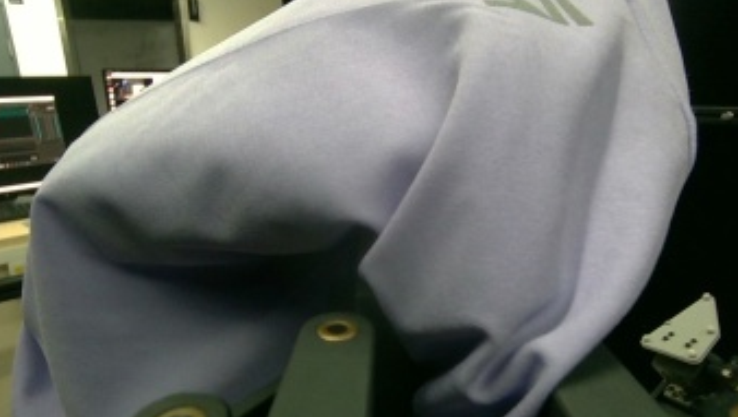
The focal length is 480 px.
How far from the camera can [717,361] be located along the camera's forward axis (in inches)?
14.83

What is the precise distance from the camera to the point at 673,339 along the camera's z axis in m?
0.40

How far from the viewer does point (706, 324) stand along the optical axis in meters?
0.40

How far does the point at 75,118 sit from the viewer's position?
1452mm

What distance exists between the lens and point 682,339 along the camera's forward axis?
1.287ft

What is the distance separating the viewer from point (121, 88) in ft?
5.41

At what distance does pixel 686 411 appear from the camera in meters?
0.40

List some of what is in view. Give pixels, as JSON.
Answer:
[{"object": "garment", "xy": [348, 182]}]

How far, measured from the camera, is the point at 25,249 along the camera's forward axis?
3.484 feet
